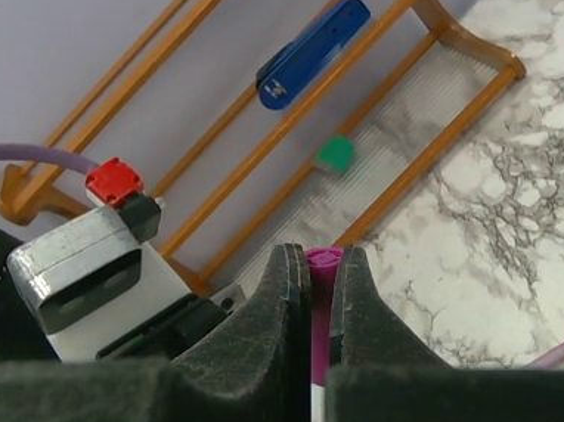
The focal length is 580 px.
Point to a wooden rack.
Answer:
[377, 18]

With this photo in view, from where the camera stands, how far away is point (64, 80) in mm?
688

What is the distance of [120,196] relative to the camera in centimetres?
23.9

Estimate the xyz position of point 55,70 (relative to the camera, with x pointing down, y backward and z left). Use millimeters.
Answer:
(-160, -680, 255)

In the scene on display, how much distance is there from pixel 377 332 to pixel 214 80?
682 mm

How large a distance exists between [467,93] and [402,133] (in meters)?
0.10

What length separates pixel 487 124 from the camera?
62.8 cm

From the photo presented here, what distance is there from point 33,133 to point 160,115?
5.65 inches

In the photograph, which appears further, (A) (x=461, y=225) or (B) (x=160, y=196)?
(B) (x=160, y=196)

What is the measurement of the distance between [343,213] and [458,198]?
164 millimetres

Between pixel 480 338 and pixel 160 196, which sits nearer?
pixel 480 338

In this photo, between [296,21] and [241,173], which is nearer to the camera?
[241,173]

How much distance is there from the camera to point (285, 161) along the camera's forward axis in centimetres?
80.6

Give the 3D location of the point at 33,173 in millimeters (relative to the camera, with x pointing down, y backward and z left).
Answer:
(-43, -684, 278)

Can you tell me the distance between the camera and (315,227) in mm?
746

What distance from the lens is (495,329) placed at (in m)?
0.49

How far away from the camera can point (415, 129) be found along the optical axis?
710 millimetres

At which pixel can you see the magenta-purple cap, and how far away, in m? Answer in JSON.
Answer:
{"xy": [322, 263], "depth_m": 0.136}

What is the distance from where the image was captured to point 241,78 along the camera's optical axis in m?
0.75
